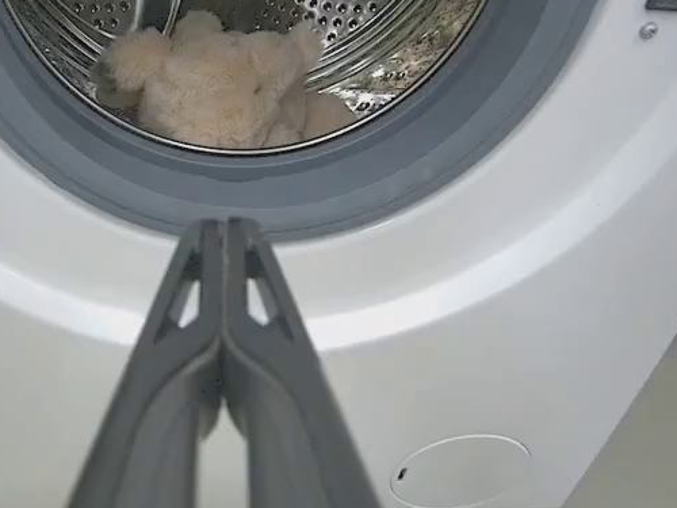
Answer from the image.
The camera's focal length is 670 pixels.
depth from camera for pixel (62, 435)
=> ~48.1 cm
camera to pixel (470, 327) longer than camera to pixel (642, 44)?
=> yes
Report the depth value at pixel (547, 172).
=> ~42.1 cm
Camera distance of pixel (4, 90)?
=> ~32.5 cm
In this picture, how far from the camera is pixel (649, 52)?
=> ~37.9 cm
